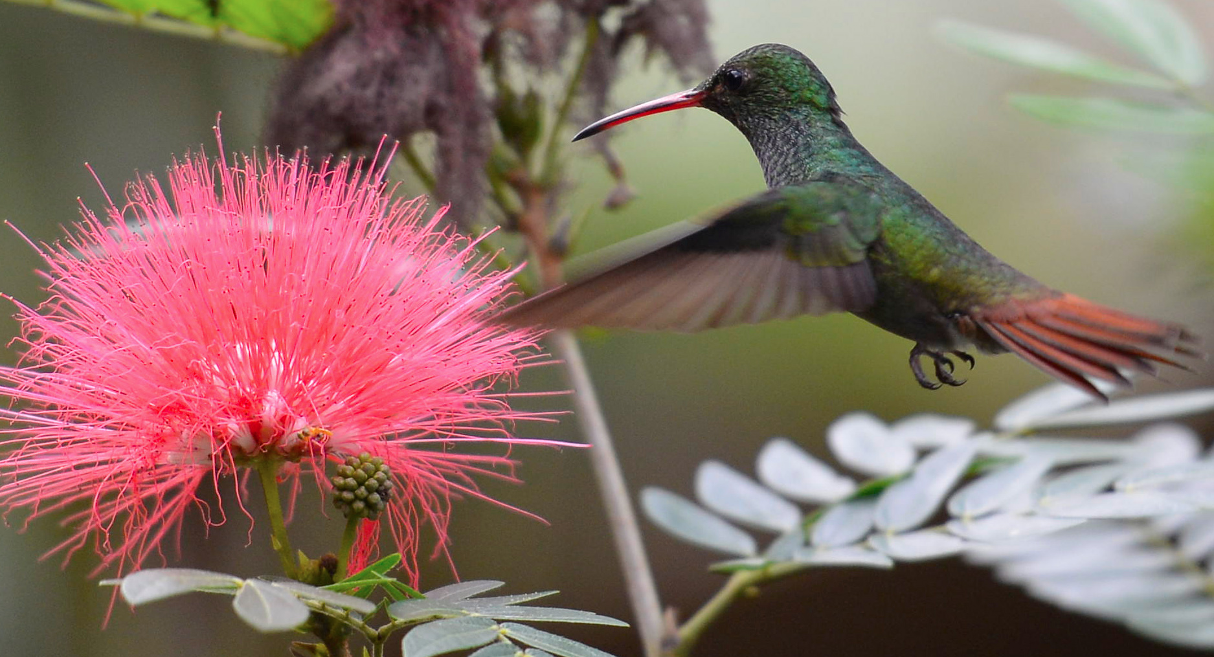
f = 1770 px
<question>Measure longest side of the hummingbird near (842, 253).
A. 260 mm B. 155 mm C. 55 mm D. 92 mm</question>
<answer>D. 92 mm</answer>
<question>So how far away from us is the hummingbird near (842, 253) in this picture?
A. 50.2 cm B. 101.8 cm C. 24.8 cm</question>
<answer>C. 24.8 cm</answer>
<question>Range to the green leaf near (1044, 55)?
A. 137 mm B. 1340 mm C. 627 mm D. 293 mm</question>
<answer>D. 293 mm</answer>
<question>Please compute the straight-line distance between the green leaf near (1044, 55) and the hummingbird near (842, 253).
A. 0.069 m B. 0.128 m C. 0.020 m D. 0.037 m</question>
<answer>A. 0.069 m</answer>
